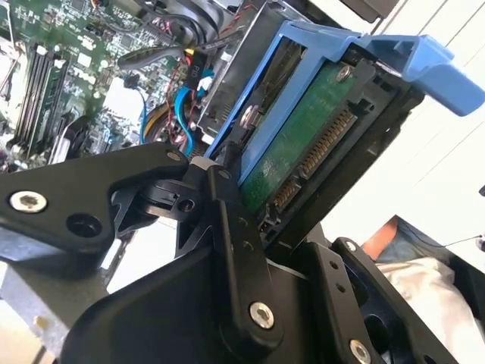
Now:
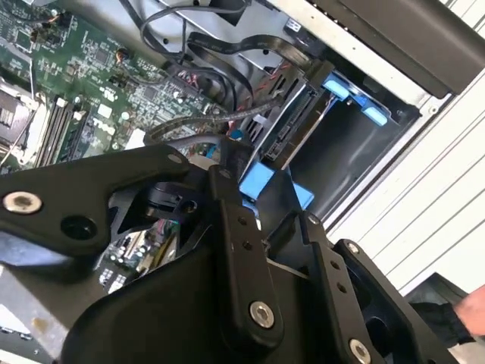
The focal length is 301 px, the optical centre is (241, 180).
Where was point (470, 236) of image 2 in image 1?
[426, 176]
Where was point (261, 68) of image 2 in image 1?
[225, 8]
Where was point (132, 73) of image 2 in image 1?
[109, 21]
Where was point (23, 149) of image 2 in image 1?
[7, 99]
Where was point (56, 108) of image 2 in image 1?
[37, 57]
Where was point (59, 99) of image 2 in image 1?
[39, 47]
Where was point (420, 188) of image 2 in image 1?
hidden
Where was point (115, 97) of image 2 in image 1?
[93, 46]
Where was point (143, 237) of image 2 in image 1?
hidden
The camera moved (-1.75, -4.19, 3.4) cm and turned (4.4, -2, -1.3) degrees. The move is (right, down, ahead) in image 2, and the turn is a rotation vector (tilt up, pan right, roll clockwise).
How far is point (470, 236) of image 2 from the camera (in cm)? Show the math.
Match in image 1: (426, 176)
Lens distortion: small
Corrected for the turn = (426, 176) rotated by (-4.4, 2, 1.3) degrees = (441, 204)
Disparity in y = 204 - 236 = -32 px
Pixels from centre = 204 - 180 = 24 px
Depth = (focal length × move down - pixels from centre × move ahead) / disparity = (301 × (-4.19) - 24 × 3.4) / (-32) = (-1261.19 - 81.6) / (-32) = -1342.79 / (-32) = 42.0 cm
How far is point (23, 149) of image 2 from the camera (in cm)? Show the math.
Match in image 1: (7, 99)
Lens distortion: small
Corrected for the turn = (7, 99) rotated by (-4.4, 2, 1.3) degrees = (29, 120)
Disparity in y = 120 - 149 = -29 px
Pixels from centre = 120 - 180 = -60 px
Depth = (focal length × move down - pixels from centre × move ahead) / disparity = (301 × (-4.19) - (-60) × 3.4) / (-29) = (-1261.19 - (-204)) / (-29) = -1057.19 / (-29) = 36.5 cm
